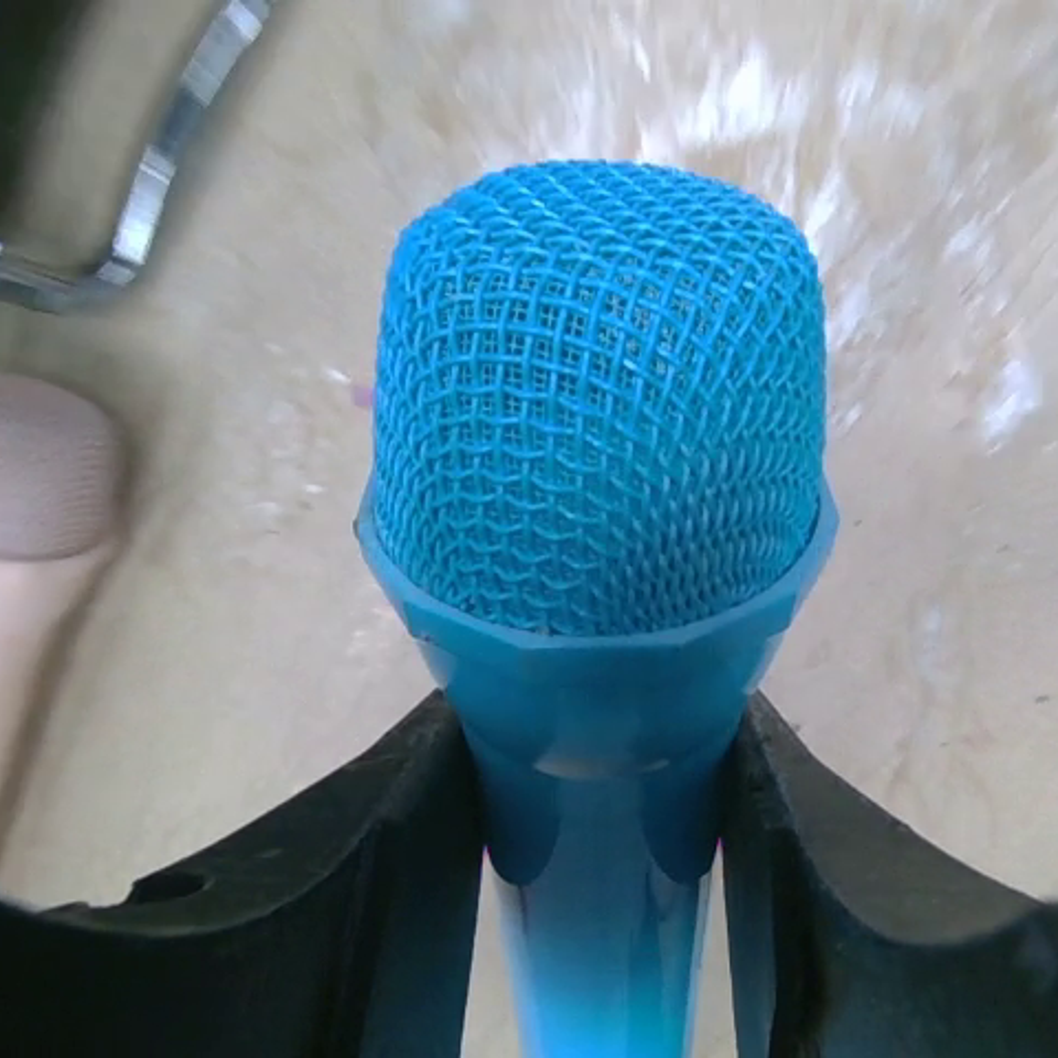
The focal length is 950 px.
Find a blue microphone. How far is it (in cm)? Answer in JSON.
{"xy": [598, 519], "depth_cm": 8.0}
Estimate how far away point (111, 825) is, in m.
0.27
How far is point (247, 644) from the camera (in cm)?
26.0
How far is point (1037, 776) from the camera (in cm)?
28.3
